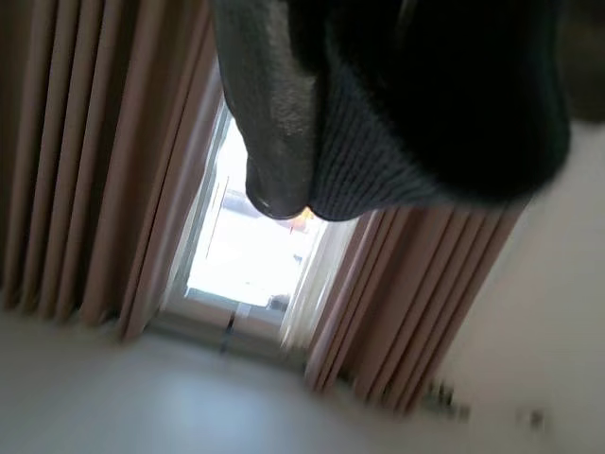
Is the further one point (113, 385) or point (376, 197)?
point (113, 385)

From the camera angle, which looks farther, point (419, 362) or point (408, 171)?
point (419, 362)

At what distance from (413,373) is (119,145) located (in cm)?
111.4

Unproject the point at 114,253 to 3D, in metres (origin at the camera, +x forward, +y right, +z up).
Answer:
(1.087, -0.546, -0.066)

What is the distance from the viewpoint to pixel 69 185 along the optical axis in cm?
99.5

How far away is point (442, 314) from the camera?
116.6 centimetres

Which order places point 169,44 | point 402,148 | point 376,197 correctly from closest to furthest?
point 402,148 < point 376,197 < point 169,44

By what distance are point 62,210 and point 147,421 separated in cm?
60.0

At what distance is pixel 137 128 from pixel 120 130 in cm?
4.1

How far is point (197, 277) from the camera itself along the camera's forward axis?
52.18 inches

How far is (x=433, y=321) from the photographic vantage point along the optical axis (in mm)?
1138

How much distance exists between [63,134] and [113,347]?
2.006ft

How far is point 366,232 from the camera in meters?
1.095

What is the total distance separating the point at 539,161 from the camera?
60 millimetres

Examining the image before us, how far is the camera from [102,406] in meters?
0.916

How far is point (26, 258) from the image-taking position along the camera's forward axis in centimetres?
106.7

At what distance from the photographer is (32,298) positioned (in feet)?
3.633

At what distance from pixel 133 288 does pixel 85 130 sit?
0.449 m

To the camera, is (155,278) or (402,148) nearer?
(402,148)

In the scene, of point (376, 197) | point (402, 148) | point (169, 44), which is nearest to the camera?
point (402, 148)

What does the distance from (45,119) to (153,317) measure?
2.270 ft

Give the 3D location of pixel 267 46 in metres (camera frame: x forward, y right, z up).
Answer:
(0.069, -0.006, 0.034)

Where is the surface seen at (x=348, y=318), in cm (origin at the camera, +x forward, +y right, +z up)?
(117.3, 14.5, -27.5)
